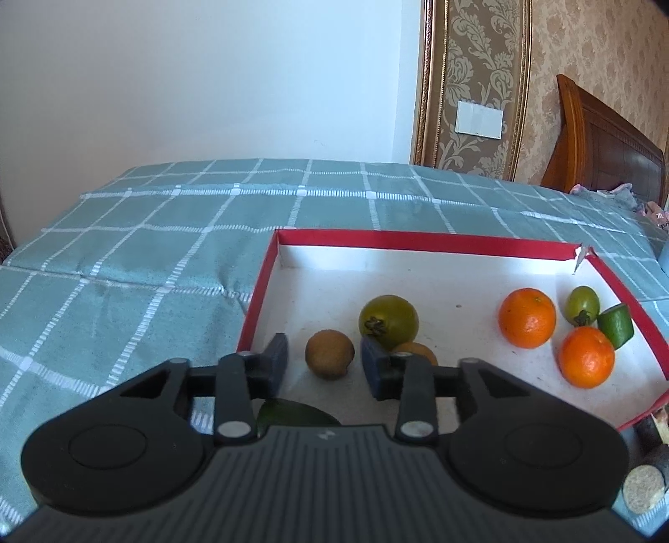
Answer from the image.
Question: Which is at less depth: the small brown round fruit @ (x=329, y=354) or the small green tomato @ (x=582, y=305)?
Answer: The small brown round fruit.

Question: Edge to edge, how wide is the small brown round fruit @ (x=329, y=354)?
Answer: 25 millimetres.

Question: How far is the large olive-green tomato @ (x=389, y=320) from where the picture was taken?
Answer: 161 millimetres.

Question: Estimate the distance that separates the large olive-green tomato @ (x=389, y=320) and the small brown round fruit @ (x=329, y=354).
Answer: 36 millimetres.

